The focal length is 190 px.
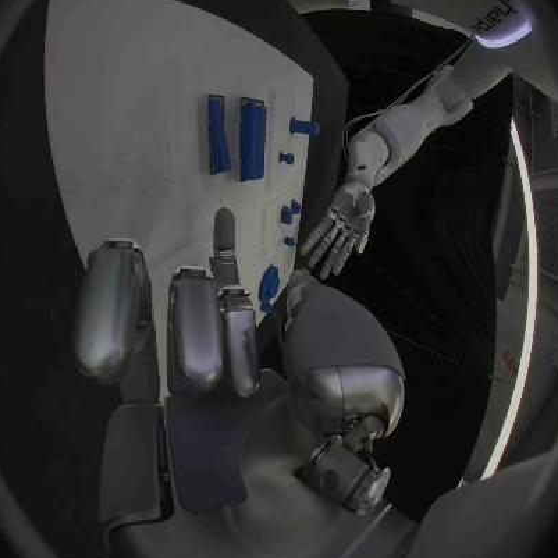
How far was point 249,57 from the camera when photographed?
0.457 feet

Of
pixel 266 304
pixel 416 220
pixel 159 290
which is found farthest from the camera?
pixel 416 220

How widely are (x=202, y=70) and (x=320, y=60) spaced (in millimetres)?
324

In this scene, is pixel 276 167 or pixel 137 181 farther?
pixel 276 167

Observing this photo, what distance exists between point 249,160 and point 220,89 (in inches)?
2.46

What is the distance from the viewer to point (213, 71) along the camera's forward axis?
0.375 ft

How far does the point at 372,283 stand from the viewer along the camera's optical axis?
3.039 ft

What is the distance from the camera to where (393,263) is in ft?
2.913

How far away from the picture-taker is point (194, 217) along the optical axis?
158 mm

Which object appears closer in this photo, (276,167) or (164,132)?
(164,132)

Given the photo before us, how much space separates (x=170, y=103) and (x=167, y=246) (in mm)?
94

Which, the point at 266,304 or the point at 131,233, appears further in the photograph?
the point at 266,304

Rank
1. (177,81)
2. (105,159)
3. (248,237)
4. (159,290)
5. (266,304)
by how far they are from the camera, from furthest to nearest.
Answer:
(266,304)
(248,237)
(159,290)
(177,81)
(105,159)

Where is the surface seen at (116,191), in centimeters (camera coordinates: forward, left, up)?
(8.6, 10.6, 4.5)

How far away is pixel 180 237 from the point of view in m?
0.150

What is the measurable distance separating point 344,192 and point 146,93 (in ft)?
1.159

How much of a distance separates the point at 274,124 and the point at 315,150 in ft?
0.698

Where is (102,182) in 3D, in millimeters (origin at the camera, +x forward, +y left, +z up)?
(76, 109, 47)

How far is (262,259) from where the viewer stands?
309 millimetres

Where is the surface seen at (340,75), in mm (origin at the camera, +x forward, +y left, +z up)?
(403, -194, 468)

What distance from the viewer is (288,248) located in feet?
1.338

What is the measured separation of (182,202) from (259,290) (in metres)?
0.210

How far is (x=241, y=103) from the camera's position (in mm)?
136
